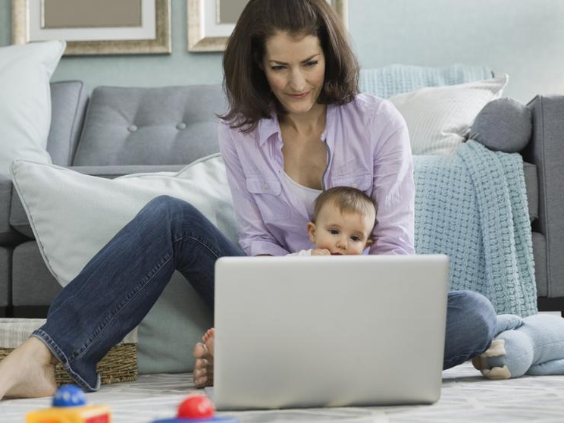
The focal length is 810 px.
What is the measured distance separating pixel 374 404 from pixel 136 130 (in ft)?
6.23

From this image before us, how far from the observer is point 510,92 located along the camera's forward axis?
9.88ft

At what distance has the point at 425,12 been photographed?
3.07 m

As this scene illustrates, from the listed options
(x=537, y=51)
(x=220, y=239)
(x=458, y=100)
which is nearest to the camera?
(x=220, y=239)

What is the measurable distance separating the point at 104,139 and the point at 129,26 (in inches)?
21.9

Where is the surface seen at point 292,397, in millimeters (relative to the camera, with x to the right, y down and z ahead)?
(14, 262, 1137)

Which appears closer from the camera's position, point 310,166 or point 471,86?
point 310,166

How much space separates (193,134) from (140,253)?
1.28 meters

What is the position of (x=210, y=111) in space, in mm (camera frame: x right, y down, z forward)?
(-251, -352, 2836)

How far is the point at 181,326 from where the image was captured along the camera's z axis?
1763 millimetres

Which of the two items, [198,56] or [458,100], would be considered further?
[198,56]

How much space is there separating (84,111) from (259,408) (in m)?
2.13

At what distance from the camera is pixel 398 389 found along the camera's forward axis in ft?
3.72

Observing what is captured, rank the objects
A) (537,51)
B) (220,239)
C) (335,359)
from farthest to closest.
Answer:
(537,51)
(220,239)
(335,359)

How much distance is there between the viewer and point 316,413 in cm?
113

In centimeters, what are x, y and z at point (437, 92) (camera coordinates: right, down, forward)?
(50, -38, 260)

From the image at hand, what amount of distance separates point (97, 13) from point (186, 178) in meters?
1.45

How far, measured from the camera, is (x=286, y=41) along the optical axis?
158 cm

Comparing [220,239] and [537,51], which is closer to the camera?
[220,239]

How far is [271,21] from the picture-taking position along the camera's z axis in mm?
1602

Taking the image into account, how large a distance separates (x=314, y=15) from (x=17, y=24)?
6.28 feet

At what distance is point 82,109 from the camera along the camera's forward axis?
302 cm

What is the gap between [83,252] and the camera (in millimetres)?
1774
